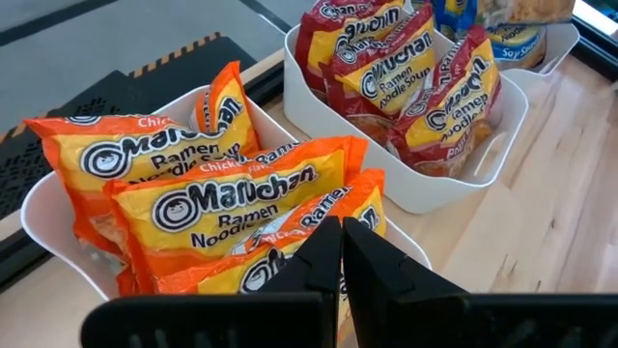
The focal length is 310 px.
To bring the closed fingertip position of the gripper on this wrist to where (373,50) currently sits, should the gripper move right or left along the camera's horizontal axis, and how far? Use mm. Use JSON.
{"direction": "right", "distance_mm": 42}

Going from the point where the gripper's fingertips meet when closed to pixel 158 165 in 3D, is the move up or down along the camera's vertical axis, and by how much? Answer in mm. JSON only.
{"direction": "up", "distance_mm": 25}

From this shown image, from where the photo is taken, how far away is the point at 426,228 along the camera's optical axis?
0.990 ft

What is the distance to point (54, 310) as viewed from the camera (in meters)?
0.214

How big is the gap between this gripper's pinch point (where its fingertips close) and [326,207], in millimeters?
70

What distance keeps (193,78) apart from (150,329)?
1.429m

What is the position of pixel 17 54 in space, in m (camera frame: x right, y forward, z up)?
(-1.155, 1.217, 0.480)

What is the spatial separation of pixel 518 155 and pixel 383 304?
1.267 ft

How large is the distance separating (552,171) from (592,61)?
0.869 ft

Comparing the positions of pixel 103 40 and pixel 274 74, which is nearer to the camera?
pixel 274 74

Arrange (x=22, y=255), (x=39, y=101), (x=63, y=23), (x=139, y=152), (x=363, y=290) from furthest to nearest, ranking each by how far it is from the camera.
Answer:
1. (x=63, y=23)
2. (x=39, y=101)
3. (x=22, y=255)
4. (x=139, y=152)
5. (x=363, y=290)

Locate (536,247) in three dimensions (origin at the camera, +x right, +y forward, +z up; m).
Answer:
(0.229, 0.315, -0.072)

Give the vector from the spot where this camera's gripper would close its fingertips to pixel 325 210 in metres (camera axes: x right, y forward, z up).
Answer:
(-0.002, 0.069, 0.000)

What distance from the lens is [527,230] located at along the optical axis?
32.2 cm

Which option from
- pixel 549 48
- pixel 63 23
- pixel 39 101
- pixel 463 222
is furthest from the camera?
pixel 63 23

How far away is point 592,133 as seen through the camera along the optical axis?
412 mm

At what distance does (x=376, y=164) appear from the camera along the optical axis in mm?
266

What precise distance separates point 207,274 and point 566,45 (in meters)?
0.453

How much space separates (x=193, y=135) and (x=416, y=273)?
0.154m

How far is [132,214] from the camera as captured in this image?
15.9 cm

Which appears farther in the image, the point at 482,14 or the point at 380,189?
the point at 482,14

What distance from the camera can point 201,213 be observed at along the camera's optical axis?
0.567ft

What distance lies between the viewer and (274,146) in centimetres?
23.0

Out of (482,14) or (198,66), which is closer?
(482,14)

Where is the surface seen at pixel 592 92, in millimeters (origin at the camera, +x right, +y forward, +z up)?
(417, 459, 126)

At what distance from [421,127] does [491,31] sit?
0.563 feet

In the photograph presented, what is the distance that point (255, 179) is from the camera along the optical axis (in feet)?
0.617
